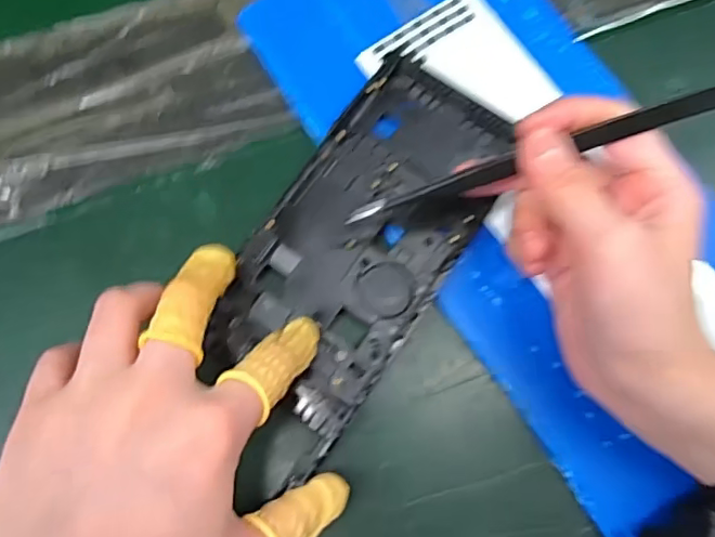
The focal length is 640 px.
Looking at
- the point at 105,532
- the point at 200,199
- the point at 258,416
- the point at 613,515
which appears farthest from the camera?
the point at 200,199

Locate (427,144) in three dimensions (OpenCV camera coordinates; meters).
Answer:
(0.030, -0.054, 0.276)

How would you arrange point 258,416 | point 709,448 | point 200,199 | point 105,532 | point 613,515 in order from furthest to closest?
point 200,199
point 613,515
point 709,448
point 258,416
point 105,532

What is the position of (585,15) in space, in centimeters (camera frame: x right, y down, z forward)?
(11.1, -12.3, 31.0)

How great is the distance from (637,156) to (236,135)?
6.49 inches

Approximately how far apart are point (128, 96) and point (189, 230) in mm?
70

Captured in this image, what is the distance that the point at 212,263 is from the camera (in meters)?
0.225

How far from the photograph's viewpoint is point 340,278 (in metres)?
0.259

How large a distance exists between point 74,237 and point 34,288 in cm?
2.6

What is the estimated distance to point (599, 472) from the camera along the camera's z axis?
0.815ft

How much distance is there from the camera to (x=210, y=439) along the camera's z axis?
0.573 feet

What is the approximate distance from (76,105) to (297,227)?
0.388 feet

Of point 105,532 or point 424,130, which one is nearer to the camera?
point 105,532

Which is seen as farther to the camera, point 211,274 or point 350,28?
point 350,28

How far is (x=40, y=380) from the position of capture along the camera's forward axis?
19.5 cm

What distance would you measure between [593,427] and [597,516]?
0.110ft

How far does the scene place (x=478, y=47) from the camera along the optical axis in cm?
29.1

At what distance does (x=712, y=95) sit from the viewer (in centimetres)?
22.1

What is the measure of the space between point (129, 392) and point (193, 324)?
29 mm

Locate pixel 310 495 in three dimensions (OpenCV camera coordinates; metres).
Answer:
(-0.015, 0.074, 0.207)

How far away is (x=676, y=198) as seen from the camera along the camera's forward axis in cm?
21.7

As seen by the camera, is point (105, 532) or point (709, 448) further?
point (709, 448)

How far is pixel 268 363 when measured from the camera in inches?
7.98
